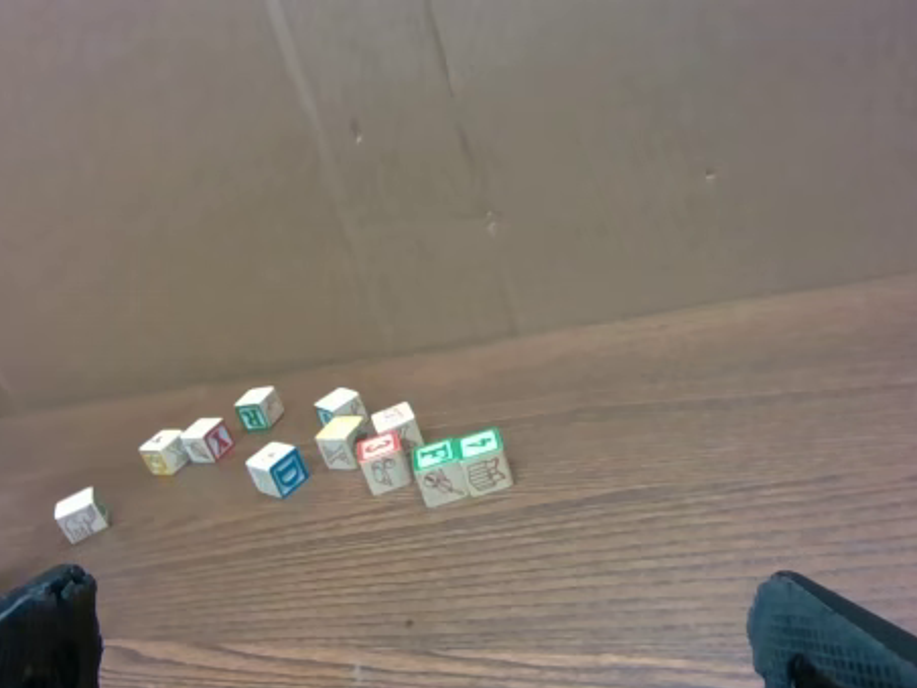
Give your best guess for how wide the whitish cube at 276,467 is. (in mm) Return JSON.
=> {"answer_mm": 41}
